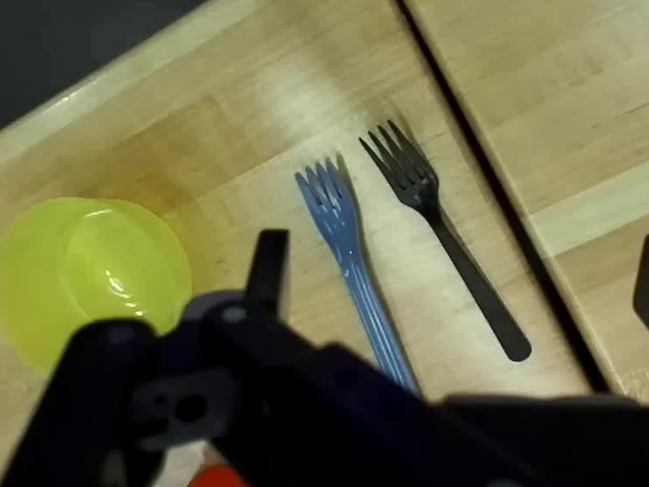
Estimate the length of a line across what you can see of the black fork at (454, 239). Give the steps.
Actual span ≈ 15.5 cm
Opposite edges: (377, 127), (530, 351)
Span in the image = sqrt((530 - 377)^2 + (351 - 127)^2) = 271 px
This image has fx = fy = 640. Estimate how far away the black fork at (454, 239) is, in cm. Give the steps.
Distance = focal length * actual span / span in the image = 640 * 15.5 / 271 = 36.6 cm
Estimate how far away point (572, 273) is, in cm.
35.6
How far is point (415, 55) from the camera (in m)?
0.350
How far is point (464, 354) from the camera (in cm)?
37.8
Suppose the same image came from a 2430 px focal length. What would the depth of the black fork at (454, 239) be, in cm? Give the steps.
Distance = focal length * actual span / span in the image = 2430 * 15.5 / 271 = 139.0 cm
